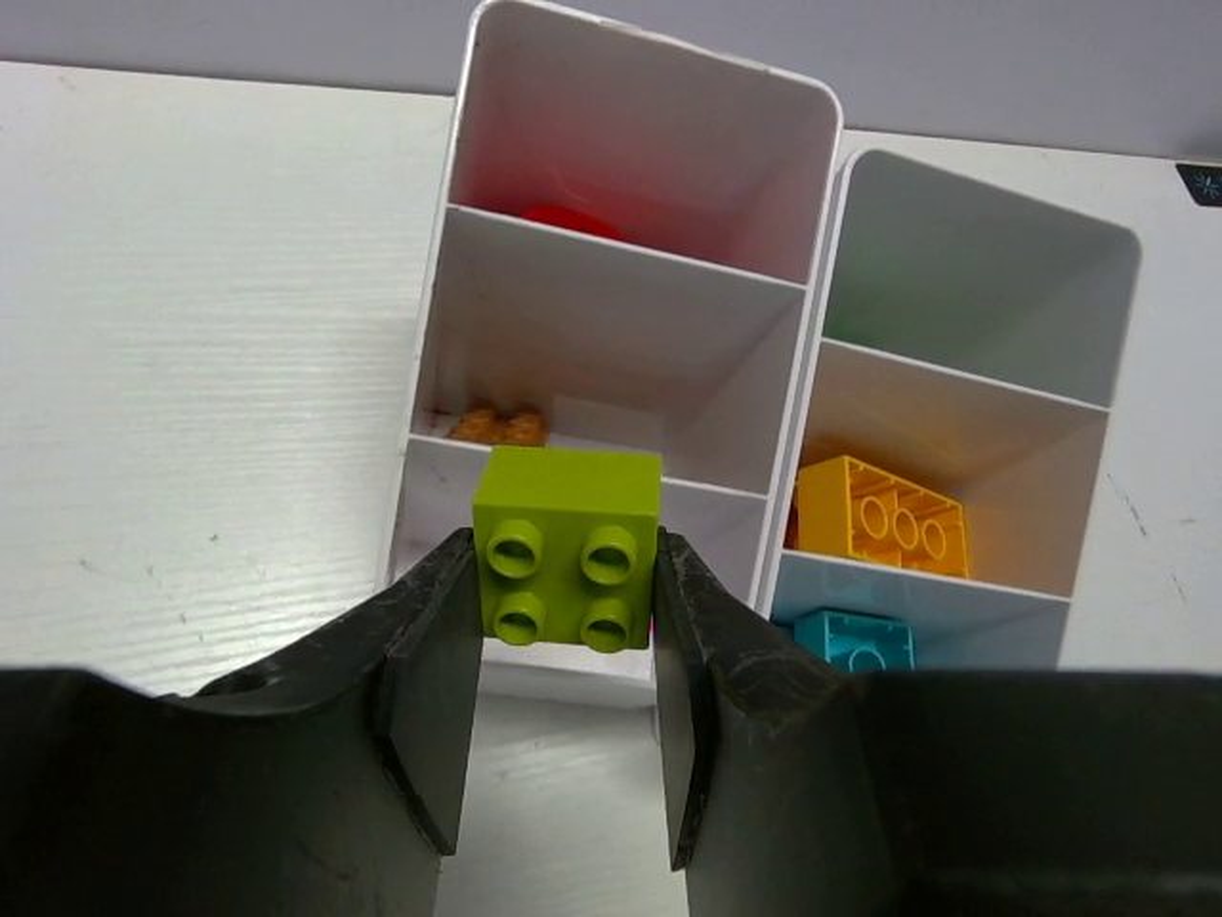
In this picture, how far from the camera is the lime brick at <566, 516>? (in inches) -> I'd estimate 5.0 inches.
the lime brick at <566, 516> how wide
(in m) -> The lime brick at <566, 516>: about 0.032 metres.
